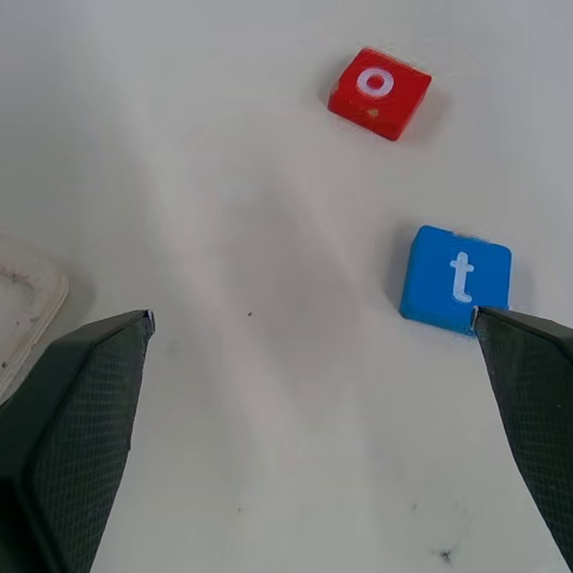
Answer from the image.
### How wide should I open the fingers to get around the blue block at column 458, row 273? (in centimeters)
3.2 centimeters

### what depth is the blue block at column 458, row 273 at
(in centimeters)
15.0 centimeters

